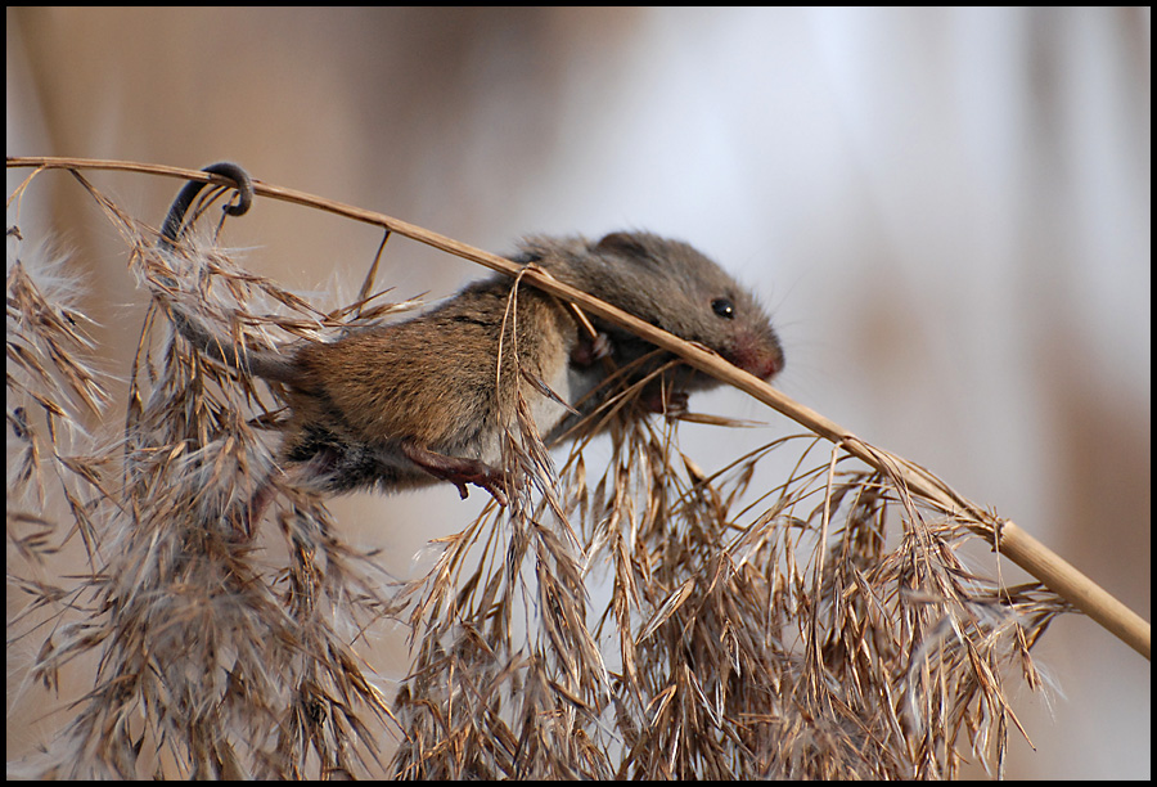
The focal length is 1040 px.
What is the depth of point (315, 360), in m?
0.116
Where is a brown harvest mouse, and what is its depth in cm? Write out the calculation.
Pixel: (460, 374)
Edge pixels: (198, 349), (764, 313)
Apparent size = sqrt((764 - 198)**2 + (349 - 313)**2) = 567 px
True size ~ 6.6 cm
Distance = focal length * true size / apparent size = 1040 * 6.6 / 567 = 12.1 cm
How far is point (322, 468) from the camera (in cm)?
11.5
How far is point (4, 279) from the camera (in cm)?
11.3
